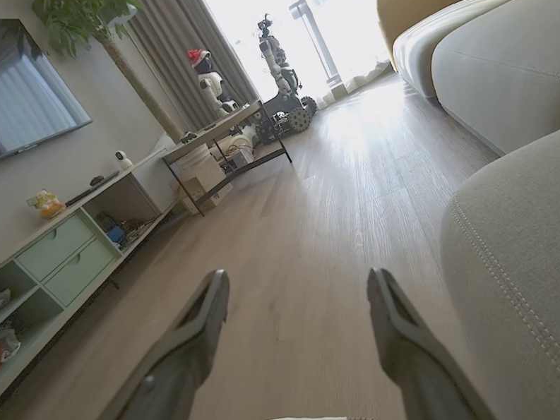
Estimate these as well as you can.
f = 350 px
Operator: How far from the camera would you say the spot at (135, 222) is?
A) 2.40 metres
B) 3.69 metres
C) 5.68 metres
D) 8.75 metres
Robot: A
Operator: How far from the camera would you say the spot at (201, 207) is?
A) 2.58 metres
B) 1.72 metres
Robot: A
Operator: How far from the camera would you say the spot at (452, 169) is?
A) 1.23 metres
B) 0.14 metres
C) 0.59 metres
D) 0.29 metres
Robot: A
